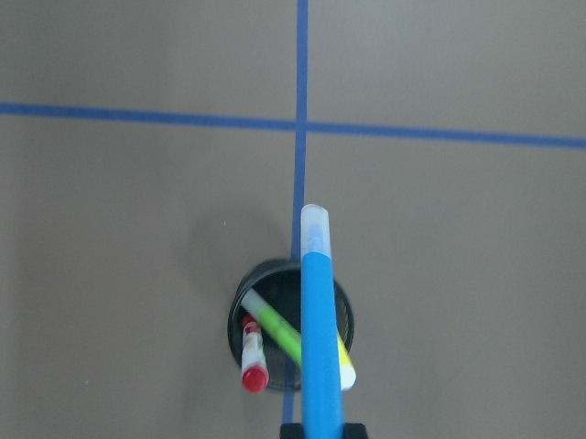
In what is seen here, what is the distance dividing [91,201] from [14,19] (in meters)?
0.172

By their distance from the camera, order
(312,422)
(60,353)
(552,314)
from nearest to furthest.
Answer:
1. (312,422)
2. (60,353)
3. (552,314)

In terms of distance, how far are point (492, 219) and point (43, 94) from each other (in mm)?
431

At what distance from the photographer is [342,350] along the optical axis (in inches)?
11.46

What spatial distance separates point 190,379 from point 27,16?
352 millimetres

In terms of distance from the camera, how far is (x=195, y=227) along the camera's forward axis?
384 millimetres

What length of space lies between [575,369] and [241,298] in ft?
1.149

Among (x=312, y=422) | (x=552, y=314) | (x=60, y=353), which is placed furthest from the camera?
(x=552, y=314)

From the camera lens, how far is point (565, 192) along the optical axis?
428mm

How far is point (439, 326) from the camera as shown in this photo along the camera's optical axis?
41.1 centimetres

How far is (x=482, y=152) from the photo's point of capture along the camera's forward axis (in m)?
0.418

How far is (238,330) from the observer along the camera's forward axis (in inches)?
12.85

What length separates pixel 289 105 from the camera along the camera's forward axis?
396mm

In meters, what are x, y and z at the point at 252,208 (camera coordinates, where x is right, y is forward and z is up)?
(-0.037, 0.391, 0.012)

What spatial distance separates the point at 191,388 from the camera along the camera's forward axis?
38.2 centimetres

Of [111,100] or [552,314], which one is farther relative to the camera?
[552,314]

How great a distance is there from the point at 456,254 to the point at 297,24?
267 millimetres

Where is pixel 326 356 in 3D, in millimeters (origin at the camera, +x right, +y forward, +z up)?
(12, 158, -50)

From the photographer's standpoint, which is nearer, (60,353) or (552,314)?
(60,353)

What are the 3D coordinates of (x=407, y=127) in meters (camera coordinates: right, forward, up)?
(0.111, 0.409, 0.090)

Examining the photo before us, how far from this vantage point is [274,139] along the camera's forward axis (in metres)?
0.394

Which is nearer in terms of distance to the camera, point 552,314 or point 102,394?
point 102,394

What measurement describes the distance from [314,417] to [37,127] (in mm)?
356
